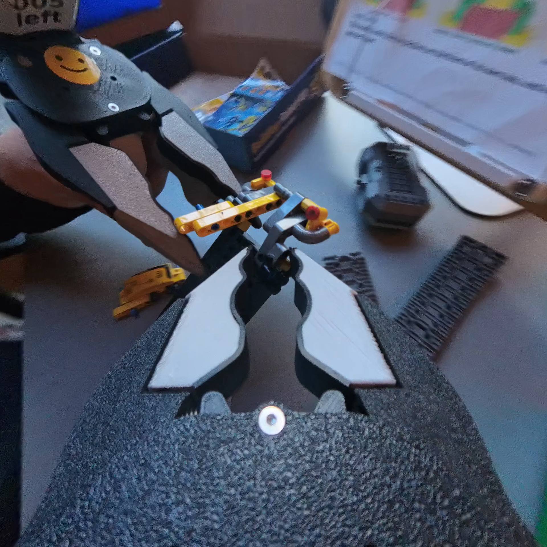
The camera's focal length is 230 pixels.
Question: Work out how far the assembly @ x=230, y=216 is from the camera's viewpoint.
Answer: 140 millimeters

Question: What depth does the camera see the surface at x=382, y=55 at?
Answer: 228 millimeters

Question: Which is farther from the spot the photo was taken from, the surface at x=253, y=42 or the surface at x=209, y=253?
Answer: The surface at x=253, y=42

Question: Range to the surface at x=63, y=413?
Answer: 202 millimeters

